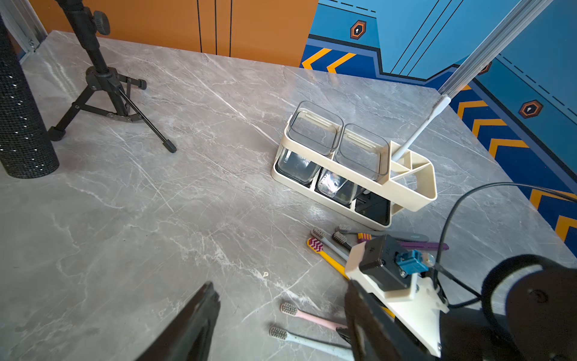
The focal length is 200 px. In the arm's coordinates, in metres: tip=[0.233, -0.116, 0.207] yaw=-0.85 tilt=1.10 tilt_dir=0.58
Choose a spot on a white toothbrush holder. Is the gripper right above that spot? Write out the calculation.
White toothbrush holder: at (406, 193)
Spot straight below the gripper: (240, 315)
Error right in the picture ~ 0.196 m
Error up in the picture ~ 0.128 m
Picture right, in the arm's axes = (cos(yaw), sin(yaw)) = (cos(-0.85), sin(-0.85)) = (0.660, -0.751)
Picture up, in the arm's axes = (-sin(yaw), cos(yaw)) = (0.751, 0.660)
Move = error right * picture right + error up * picture up = 0.196 * (0.660, -0.751) + 0.128 * (0.751, 0.660) = (0.225, -0.063) m
New position = tip + move = (0.233, -0.116) + (0.225, -0.063) = (0.458, -0.179) m
Distance to move = sqrt(0.225**2 + (-0.063)**2) = 0.234 m
Lined up (within 0.02 m)? 0.234 >= 0.02, so no
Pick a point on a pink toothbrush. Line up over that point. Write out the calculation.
Pink toothbrush: at (312, 317)
Spot straight below the gripper: (240, 315)
Error right in the picture ~ 0.092 m
Error up in the picture ~ -0.002 m
Picture right, in the arm's axes = (cos(yaw), sin(yaw)) = (cos(-0.85), sin(-0.85)) = (0.660, -0.751)
Picture up, in the arm's axes = (-sin(yaw), cos(yaw)) = (0.751, 0.660)
Move = error right * picture right + error up * picture up = 0.092 * (0.660, -0.751) + (-0.002) * (0.751, 0.660) = (0.059, -0.070) m
New position = tip + move = (0.233, -0.116) + (0.059, -0.070) = (0.292, -0.186) m
Distance to move = sqrt(0.059**2 + (-0.070)**2) = 0.092 m
Lined up before moving (within 0.02 m)? 0.092 >= 0.02, so no
